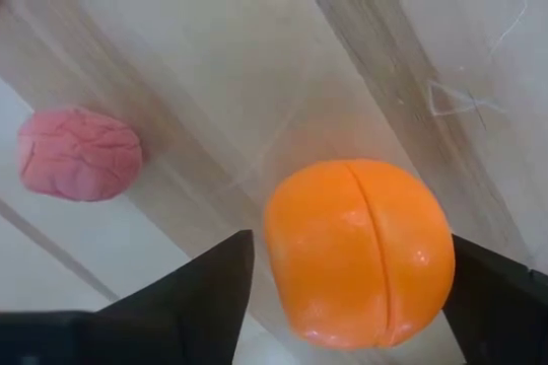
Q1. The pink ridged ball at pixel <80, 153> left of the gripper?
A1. yes

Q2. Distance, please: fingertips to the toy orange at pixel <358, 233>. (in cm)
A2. 3.6 cm

